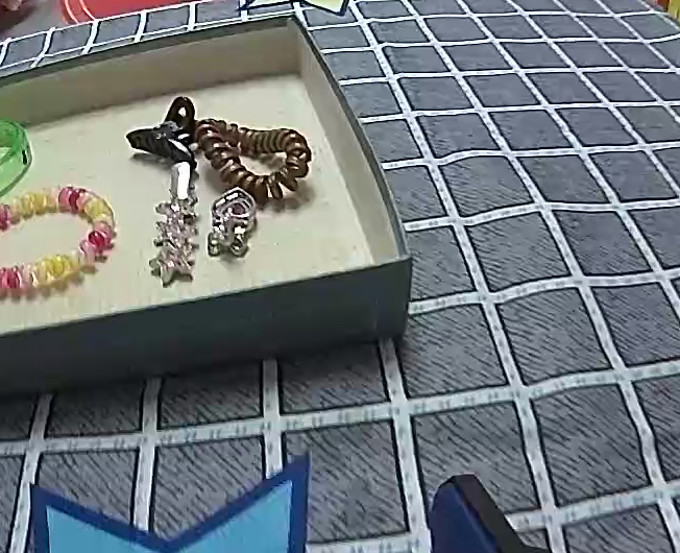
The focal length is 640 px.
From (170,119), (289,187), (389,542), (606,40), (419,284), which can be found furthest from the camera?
(606,40)

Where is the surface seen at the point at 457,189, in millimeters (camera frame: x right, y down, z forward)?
(52, -38, 276)

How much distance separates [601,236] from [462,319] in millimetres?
80

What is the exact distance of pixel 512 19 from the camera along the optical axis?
41.7cm

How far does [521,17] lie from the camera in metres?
0.417

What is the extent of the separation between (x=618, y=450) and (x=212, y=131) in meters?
0.206

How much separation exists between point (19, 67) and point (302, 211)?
29.8cm

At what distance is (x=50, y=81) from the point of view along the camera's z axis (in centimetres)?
32.7

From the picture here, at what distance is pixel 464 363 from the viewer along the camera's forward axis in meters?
0.208

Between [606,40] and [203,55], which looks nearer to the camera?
[203,55]

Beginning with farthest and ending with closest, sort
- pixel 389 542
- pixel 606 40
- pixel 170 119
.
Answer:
pixel 606 40
pixel 170 119
pixel 389 542

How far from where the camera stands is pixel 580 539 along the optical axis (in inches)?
6.42

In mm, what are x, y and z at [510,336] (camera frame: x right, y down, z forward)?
(60, 20, 218)

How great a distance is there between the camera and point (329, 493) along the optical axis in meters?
0.177

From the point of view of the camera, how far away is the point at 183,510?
0.566 feet

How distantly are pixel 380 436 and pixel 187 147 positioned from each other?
0.531 feet

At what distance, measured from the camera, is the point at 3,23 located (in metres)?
2.050

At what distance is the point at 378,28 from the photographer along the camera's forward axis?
0.404m

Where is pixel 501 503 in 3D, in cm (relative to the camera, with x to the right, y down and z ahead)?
(4.8, 6.3, 17.2)

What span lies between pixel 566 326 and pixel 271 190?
0.128m

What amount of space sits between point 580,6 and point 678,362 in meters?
0.333

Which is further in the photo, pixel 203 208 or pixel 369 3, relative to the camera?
pixel 369 3

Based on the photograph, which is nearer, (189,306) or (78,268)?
(189,306)
